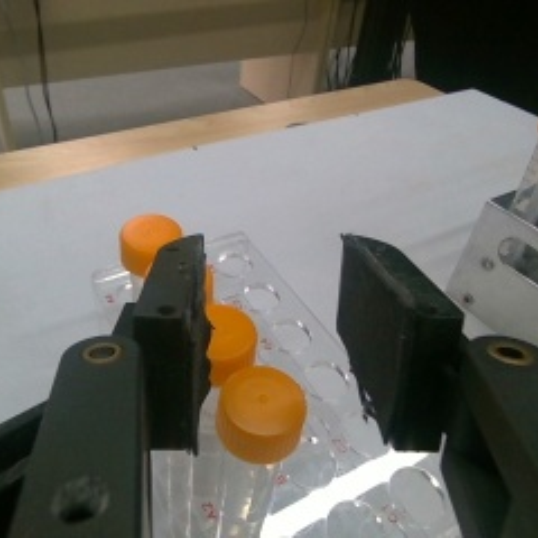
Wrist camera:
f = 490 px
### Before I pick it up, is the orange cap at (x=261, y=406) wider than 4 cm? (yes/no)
No

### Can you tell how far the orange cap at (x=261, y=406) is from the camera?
The camera is 10 cm from the orange cap at (x=261, y=406).

